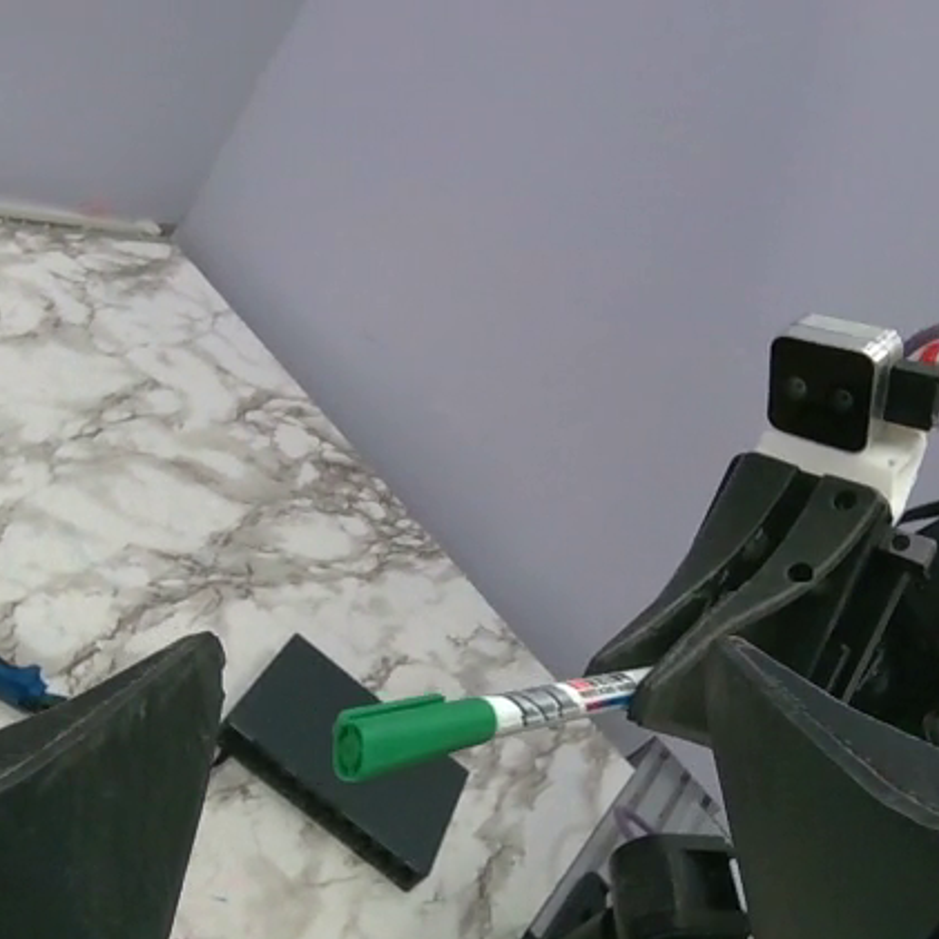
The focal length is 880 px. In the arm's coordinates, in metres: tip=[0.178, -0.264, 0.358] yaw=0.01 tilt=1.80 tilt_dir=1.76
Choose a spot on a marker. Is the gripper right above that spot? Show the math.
Marker: at (384, 737)
Spot straight below the gripper: (366, 754)
Gap right in the picture ≈ 0.003 m
Gap up in the picture ≈ 0.005 m
Picture right, in the arm's axes = (cos(yaw), sin(yaw)) = (cos(0.01), sin(0.01)) = (1.000, 0.010)
Picture up, in the arm's axes = (-sin(yaw), cos(yaw)) = (-0.010, 1.000)
Move = gap right × picture right + gap up × picture up = 0.003 × (1.000, 0.010) + 0.005 × (-0.010, 1.000) = (0.003, 0.005) m
Goal = tip + move = (0.178, -0.264) + (0.003, 0.005) = (0.181, -0.259) m
Length of the move = √(0.003² + 0.005²) = 0.006 m
Lined up (within 0.02 m)? 0.006 < 0.02, so yes
